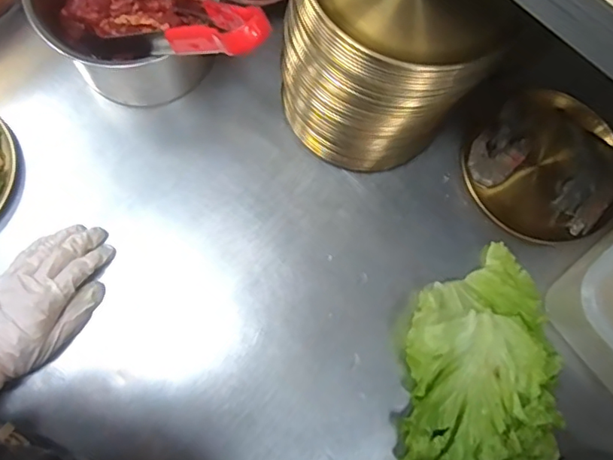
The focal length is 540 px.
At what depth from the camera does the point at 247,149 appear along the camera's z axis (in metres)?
0.557

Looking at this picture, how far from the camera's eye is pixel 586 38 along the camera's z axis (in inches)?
22.57

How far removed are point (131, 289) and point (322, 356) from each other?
197 millimetres

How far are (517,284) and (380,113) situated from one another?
0.223 meters

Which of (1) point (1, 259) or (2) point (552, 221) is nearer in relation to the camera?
(1) point (1, 259)

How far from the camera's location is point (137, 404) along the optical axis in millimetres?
507

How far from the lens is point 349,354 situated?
53.7cm

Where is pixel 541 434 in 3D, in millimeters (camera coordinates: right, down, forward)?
(197, 170, 504)

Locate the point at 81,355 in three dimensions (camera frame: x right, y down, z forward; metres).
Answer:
(-0.218, 0.119, 0.512)

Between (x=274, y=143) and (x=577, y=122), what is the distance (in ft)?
0.998

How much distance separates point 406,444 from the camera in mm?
511

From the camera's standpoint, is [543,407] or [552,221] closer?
[543,407]

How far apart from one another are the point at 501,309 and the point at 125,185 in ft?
1.279

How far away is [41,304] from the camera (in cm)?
46.3

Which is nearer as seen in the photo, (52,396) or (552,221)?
(52,396)

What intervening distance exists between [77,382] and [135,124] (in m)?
0.263

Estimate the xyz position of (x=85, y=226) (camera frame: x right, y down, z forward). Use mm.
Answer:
(-222, -4, 519)

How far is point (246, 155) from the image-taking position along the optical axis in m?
0.555

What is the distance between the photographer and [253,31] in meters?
0.339

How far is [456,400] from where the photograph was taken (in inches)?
20.13

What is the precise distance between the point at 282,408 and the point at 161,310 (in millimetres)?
147
